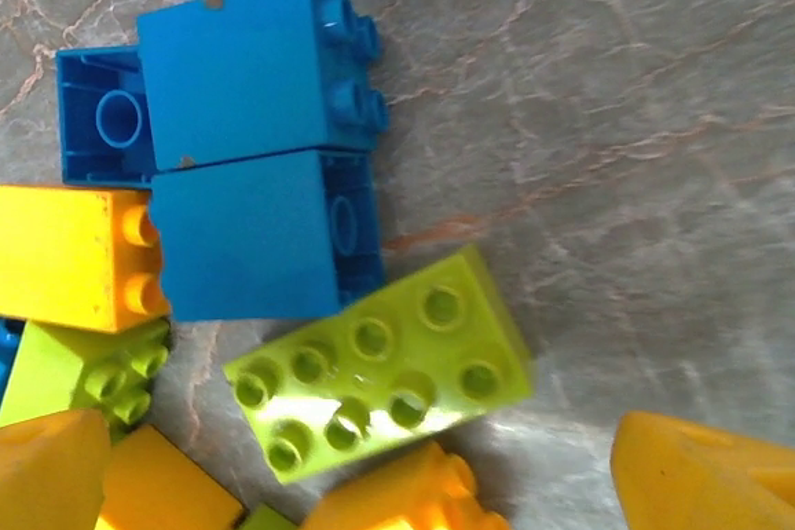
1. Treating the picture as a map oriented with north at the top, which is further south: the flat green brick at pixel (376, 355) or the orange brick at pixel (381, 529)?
the orange brick
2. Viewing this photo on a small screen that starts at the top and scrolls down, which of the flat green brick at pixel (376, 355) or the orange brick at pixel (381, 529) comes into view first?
the flat green brick
